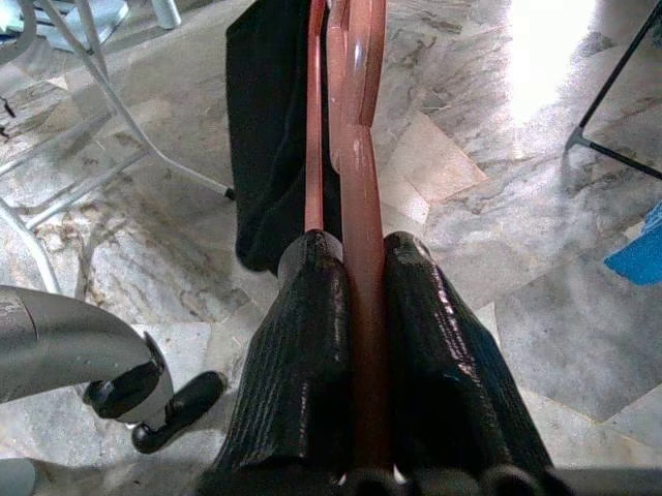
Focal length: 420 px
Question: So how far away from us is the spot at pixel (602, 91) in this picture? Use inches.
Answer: 43.1

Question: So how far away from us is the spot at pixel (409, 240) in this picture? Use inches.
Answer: 3.4

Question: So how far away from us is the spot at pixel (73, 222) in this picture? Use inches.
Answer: 43.3

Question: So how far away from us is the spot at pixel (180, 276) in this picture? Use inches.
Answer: 39.1

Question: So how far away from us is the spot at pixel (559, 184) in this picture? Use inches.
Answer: 44.3

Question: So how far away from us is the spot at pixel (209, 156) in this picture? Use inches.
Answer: 47.7

